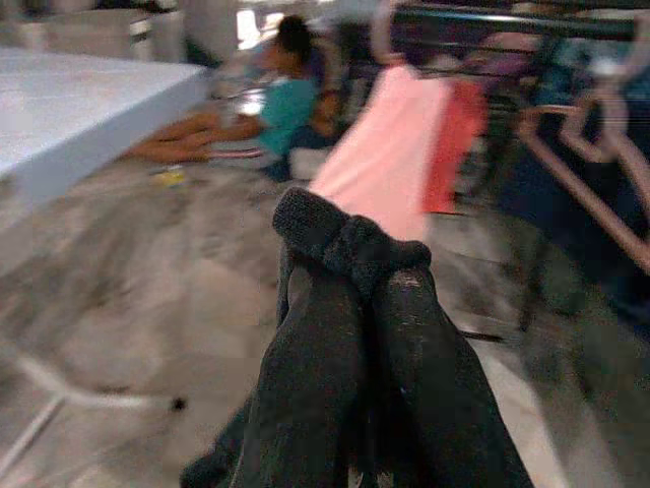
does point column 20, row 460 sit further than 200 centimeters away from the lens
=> no
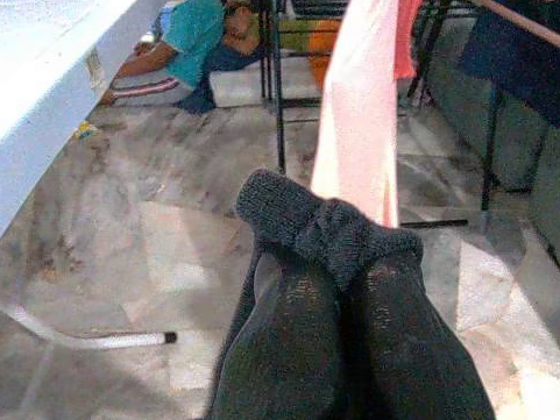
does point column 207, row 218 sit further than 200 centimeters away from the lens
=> no
